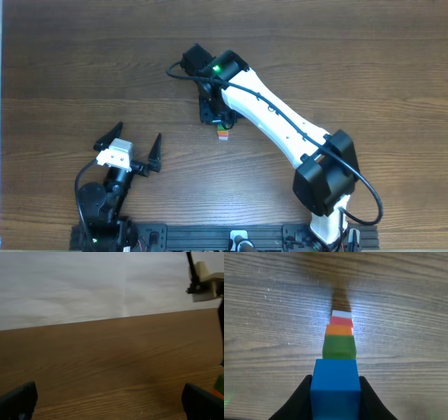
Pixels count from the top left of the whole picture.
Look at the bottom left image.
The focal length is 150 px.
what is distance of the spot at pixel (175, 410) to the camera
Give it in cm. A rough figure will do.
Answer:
28 cm
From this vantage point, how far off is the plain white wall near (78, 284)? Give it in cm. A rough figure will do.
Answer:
57 cm
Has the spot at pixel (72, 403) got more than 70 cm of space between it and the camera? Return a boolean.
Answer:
False
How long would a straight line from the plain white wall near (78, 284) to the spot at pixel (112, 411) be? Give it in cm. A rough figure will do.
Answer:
46 cm
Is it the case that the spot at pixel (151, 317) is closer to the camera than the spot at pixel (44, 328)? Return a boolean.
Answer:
False
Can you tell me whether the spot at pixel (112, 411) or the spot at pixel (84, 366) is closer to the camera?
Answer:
The spot at pixel (112, 411)
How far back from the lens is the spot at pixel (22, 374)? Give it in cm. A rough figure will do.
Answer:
36 cm
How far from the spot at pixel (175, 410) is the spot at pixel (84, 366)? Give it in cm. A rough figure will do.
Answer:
23 cm
